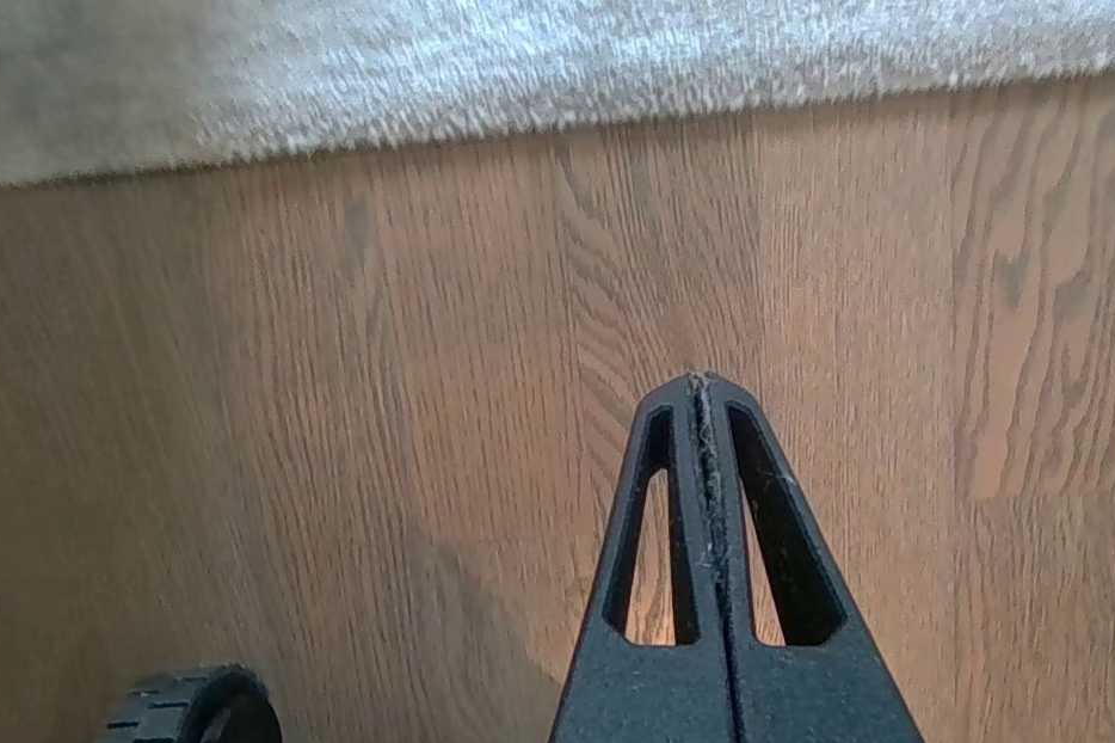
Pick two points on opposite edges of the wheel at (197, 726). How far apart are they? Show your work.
Physical size: about 11.0 cm
Opposite edges: (105, 731), (279, 723)
Size in pixels = sqrt((279 - 105)^2 + (731 - 723)^2) = 174 px
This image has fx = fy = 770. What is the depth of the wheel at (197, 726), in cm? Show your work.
Depth = focal length * physical size / size in pixels = 770 * 11.0 / 174 = 48.7 cm
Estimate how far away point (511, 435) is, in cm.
52.8
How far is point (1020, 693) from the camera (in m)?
0.55
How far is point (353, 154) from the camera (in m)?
0.49
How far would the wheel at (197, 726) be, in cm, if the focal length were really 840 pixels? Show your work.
Depth = focal length * physical size / size in pixels = 840 * 11.0 / 174 = 53.1 cm
